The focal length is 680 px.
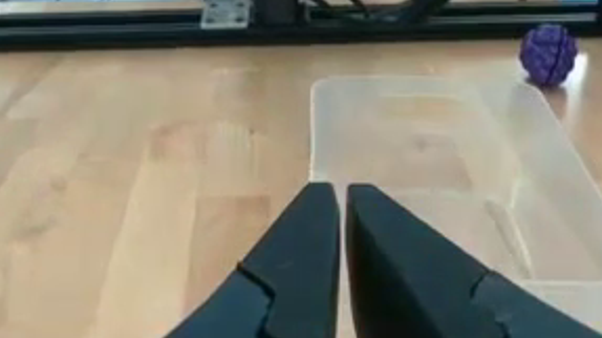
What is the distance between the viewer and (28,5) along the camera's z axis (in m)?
0.804

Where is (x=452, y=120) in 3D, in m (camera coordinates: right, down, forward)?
(0.106, -0.035, 0.483)

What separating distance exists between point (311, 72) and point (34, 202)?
0.934ft

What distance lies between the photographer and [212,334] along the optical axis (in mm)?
63

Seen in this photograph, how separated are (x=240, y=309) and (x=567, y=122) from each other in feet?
1.742

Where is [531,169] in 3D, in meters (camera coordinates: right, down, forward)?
(0.140, -0.001, 0.418)

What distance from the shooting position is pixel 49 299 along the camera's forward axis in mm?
370

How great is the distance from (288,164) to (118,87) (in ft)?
0.679

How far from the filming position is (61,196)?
0.455 metres

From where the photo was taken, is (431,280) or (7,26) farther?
(7,26)

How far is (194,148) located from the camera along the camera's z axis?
0.511 metres

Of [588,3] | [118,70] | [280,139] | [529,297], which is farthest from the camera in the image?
[588,3]

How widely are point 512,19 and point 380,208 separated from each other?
2.210 ft

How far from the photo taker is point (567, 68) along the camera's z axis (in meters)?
0.600

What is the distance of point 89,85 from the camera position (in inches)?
24.05

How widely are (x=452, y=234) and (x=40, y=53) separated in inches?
18.43

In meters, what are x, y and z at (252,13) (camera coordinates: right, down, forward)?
(-0.051, -0.164, 0.706)

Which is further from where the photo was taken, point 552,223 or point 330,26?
point 330,26

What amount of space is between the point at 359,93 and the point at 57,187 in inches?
8.58

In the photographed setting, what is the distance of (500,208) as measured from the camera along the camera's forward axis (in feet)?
1.451

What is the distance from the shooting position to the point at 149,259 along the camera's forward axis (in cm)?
40.0

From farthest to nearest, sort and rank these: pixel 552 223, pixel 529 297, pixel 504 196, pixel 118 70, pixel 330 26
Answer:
pixel 330 26, pixel 118 70, pixel 504 196, pixel 552 223, pixel 529 297

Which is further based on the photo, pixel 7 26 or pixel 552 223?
pixel 7 26
